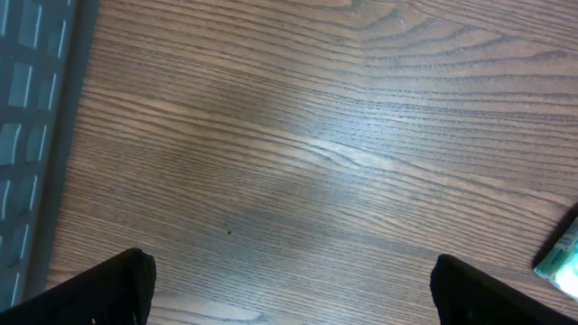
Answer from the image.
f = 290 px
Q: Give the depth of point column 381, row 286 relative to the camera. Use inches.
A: I'd estimate 10.3 inches.
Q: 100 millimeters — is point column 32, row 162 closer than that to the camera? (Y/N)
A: N
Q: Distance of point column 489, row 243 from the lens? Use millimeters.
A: Close to 258 millimeters.
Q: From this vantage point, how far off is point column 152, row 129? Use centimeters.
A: Maybe 25.2 centimeters.
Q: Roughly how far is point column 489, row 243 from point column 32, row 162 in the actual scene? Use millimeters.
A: About 388 millimeters, straight-line.
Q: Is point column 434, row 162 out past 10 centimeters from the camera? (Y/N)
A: Y
